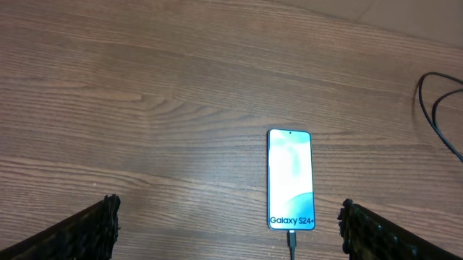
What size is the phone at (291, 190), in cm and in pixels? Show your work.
True span ≈ 15.5 cm
Opposite edges: (291, 130), (291, 229)
Span in the image = 229 − 130 = 99 px
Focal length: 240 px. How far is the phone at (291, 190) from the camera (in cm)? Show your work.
Distance = focal length × true span / span in the image = 240 × 15.5 / 99 = 37.6 cm
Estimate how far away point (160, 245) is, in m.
0.32
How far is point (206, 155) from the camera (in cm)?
36.8
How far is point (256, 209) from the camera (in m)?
0.36
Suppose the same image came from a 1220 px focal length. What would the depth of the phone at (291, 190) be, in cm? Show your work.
Distance = focal length × true span / span in the image = 1220 × 15.5 / 99 = 191.0 cm
